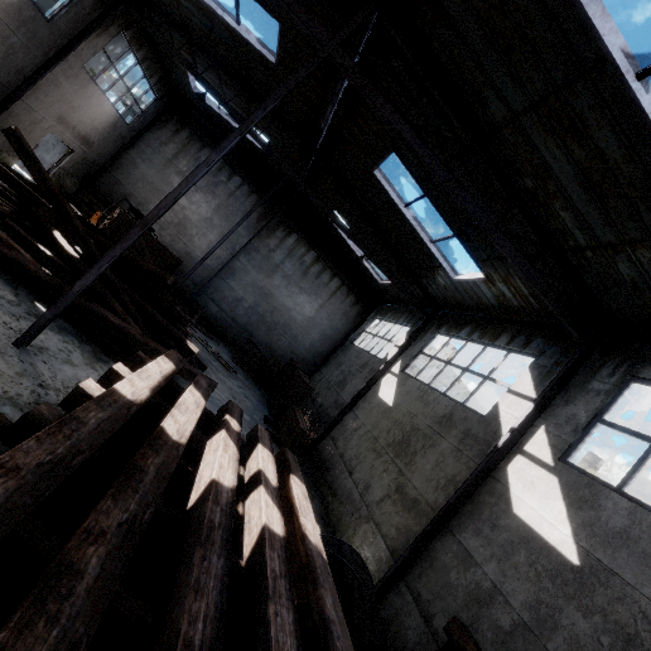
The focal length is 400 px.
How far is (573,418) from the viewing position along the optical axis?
7683mm

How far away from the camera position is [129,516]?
2.07 metres

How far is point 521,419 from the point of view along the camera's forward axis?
27.3 ft

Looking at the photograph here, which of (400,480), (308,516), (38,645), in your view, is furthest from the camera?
(400,480)

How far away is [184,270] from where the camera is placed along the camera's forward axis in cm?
2228

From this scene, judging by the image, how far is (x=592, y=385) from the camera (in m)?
7.89

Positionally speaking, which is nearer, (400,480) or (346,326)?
(400,480)

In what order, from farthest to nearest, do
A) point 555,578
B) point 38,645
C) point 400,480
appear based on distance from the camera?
point 400,480
point 555,578
point 38,645

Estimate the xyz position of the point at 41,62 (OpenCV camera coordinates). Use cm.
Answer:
(-931, -863, 1307)

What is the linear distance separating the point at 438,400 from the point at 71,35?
54.6 ft

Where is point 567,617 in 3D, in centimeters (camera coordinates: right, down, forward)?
(323, 389, 549)

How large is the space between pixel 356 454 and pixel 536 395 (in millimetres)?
6178

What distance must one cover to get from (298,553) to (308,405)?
17.2 metres

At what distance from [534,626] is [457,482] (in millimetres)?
3186

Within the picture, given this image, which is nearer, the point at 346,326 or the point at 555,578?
the point at 555,578

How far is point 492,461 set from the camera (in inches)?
326

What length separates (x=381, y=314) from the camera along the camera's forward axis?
885 inches

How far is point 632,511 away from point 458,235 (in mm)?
5252

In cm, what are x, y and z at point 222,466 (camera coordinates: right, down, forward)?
(-85, 117, 343)

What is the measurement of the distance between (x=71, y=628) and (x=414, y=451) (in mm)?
10232

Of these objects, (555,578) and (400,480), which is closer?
(555,578)

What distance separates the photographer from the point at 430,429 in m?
11.0

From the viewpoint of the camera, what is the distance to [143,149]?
2137cm
